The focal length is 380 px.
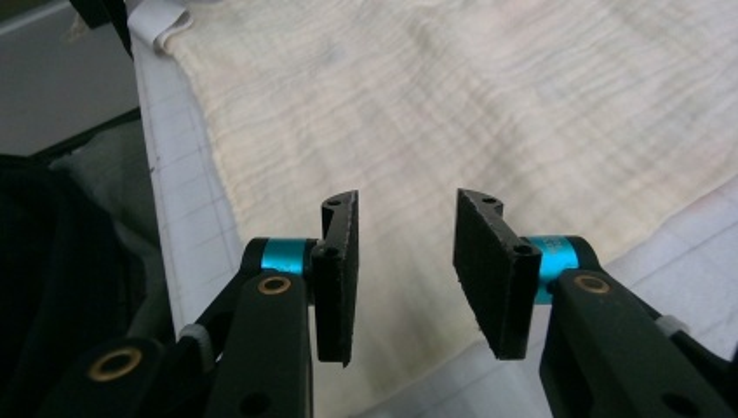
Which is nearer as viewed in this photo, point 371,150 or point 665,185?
point 665,185

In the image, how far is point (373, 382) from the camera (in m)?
0.116

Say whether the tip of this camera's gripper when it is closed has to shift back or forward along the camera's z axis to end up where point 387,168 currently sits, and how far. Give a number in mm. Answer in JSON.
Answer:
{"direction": "forward", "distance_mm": 50}

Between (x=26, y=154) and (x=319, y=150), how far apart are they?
5.494 feet

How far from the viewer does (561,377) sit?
0.066 m

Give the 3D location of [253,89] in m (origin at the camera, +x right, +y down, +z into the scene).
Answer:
(-0.065, -0.067, 0.214)

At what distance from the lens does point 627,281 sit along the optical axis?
0.388 feet

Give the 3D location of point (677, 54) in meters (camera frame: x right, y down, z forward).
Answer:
(0.137, -0.068, 0.167)

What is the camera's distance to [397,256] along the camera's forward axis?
13.8 cm

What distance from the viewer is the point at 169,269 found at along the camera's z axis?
0.156m

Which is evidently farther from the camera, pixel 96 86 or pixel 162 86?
pixel 96 86

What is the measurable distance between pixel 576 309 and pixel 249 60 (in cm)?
22.9

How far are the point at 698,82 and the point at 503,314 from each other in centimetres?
15.8

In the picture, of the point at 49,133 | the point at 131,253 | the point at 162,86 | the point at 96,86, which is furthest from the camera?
the point at 96,86

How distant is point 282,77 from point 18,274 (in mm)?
186

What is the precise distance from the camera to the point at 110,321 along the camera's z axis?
0.237 meters

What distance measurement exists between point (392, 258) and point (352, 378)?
4.3 cm

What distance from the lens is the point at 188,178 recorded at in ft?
0.605

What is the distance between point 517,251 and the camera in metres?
0.071

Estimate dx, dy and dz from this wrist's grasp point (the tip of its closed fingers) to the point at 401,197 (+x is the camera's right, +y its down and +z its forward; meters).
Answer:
(0.004, -0.011, 0.040)

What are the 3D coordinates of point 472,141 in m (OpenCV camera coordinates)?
(0.044, -0.028, 0.162)

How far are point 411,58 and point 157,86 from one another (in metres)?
0.160

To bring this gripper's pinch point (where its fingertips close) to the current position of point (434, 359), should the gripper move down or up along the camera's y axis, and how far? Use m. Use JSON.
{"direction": "down", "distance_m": 0.040}

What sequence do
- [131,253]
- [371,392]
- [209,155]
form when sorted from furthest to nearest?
[131,253], [209,155], [371,392]

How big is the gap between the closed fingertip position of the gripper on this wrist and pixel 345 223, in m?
0.032

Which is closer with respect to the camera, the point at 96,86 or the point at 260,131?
the point at 260,131

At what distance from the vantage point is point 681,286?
0.114 meters
